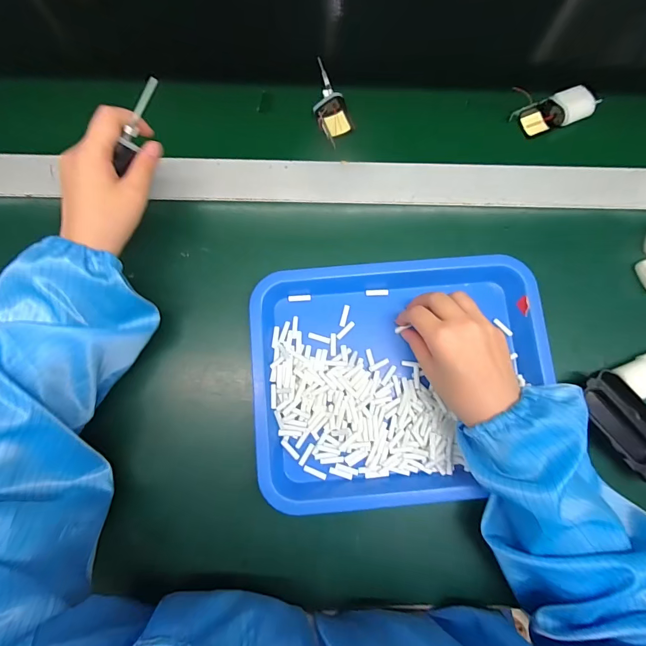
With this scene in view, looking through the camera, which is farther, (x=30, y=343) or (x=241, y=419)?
(x=241, y=419)

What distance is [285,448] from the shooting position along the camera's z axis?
1.176ft

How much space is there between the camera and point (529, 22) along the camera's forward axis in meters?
1.06

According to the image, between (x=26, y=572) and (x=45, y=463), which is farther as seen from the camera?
(x=45, y=463)

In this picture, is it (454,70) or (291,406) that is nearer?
(291,406)

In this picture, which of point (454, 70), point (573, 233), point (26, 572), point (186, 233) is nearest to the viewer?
point (26, 572)

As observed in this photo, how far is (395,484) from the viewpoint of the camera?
357 mm

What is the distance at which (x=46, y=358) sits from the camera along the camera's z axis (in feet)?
0.94

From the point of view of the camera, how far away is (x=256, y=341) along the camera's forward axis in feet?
1.16

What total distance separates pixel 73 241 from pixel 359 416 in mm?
287

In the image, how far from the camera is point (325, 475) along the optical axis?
355 mm

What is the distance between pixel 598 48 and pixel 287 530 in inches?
55.33

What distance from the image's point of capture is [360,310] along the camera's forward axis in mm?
385

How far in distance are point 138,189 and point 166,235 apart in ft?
0.27

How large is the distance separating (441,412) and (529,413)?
9.4cm

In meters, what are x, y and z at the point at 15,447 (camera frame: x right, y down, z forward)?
(-0.226, 0.092, 0.273)

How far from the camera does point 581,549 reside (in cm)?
27.4

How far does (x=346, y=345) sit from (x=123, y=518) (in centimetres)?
26.0

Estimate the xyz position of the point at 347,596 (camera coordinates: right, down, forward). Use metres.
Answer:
(0.022, 0.250, 0.338)

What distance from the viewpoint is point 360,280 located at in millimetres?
394

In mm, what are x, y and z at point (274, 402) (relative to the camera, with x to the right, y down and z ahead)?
(-46, 76, 353)

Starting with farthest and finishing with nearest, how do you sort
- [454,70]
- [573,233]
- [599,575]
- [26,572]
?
[454,70] → [573,233] → [599,575] → [26,572]

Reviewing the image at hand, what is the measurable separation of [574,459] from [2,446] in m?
0.41
